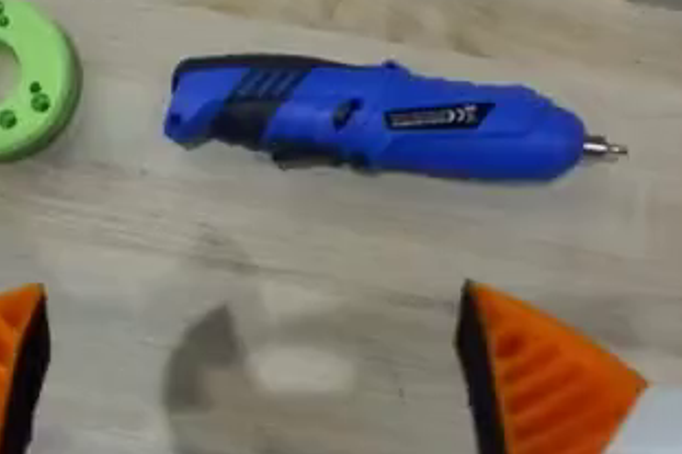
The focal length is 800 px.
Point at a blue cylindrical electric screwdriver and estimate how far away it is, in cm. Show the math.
Location: (378, 115)
Edges: (167, 101), (587, 133)
Size in the image = sqrt((587 - 167)^2 + (133 - 101)^2) = 421 px
True size ≈ 20.2 cm
Distance from the camera = focal length * true size / size in the image = 800 * 20.2 / 421 = 38.4 cm
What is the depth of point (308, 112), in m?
0.388
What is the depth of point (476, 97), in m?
0.379
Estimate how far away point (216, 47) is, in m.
0.432
